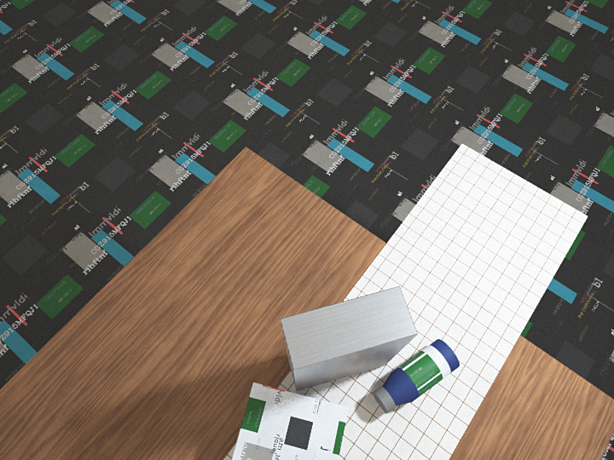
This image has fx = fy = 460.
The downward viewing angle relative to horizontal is 65 degrees.
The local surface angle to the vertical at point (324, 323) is 90 degrees.
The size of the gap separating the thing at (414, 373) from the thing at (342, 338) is 1.2 centimetres.
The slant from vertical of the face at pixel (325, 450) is 90 degrees.
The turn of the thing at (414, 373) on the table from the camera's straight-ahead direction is 56 degrees.
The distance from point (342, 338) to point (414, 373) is 18.2 centimetres.
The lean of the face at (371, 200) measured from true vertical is 90 degrees.
